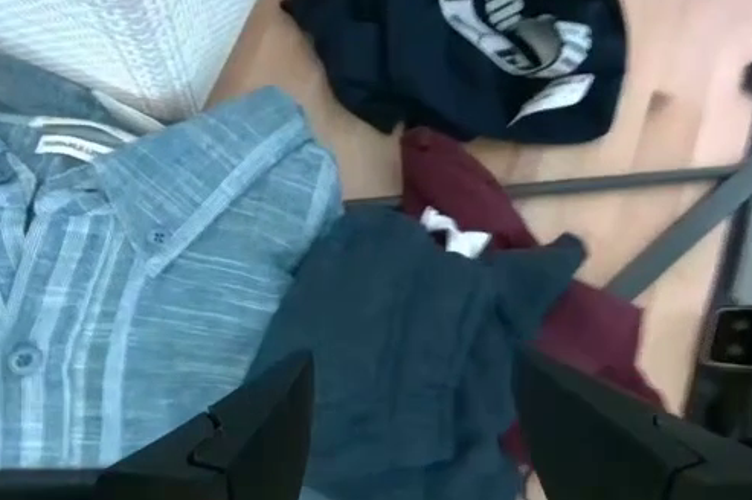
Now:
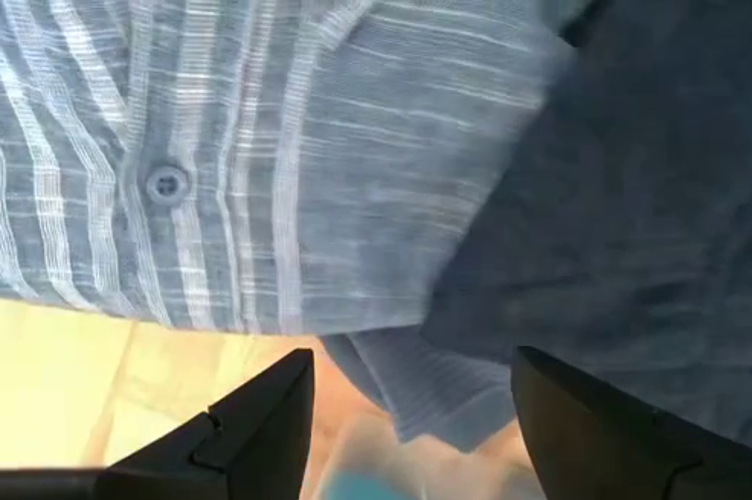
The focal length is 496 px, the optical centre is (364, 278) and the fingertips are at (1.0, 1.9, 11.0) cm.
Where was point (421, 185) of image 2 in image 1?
[211, 359]
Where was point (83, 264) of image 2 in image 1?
out of view
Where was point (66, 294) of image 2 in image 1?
out of view
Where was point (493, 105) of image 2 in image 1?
[250, 309]
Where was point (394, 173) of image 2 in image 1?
[193, 351]
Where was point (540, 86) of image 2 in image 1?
[277, 299]
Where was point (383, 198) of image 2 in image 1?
[186, 369]
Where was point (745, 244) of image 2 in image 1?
[390, 382]
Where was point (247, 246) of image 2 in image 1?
[80, 406]
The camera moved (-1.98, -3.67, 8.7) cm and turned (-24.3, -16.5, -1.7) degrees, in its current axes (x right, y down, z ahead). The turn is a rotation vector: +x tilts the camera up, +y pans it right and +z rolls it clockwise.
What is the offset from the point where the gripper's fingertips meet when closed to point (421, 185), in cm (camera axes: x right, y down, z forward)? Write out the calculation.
Match in image 1: (211, 359)
Lens distortion: small
With the camera's turn undone = (211, 359) rotated by (24.3, 16.5, 1.7) degrees = (360, 142)
Disparity in x = 360 − 421 = -61 px
Pixels from centre = 360 − 364 = -4 px
Depth = (focal length × move right − pixels from centre × move ahead) / disparity = (496 × (-1.98) − (-4) × 8.7) / (-61) = (-982.08 − (-34.8)) / (-61) = -947.28 / (-61) = 15.5 cm
Right of the camera = (x − centre x) × depth / focal length = (421 − 364) × 15.5 / 496 = 1.8 cm
Down from the camera = (y − centre y) × depth / focal length = (185 − 278) × 15.5 / 496 = -2.9 cm
From the fingertips = (right, down, depth) − fingertips = (1.8, -2.9, 15.5) − (1.0, 1.9, 11.0) = (0.8, -4.8, 4.5) cm
Between the fingers? no
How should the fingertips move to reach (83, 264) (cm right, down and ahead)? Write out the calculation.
Match in image 1: out of view, so can't triangulate
Depth ≈ 16.7 cm
Right of the camera = (x − centre x) × depth / focal length = (83 − 364) × 16.7 / 496 = -9.5 cm
Down from the camera = (y − centre y) × depth / focal length = (264 − 278) × 16.7 / 496 = -0.5 cm
From the fingertips = (right, down, depth) − fingertips = (-9.5, -0.5, 16.7) − (1.0, 1.9, 11.0) = (-10.5, -2.4, 5.7) cm
Between the fingers? no
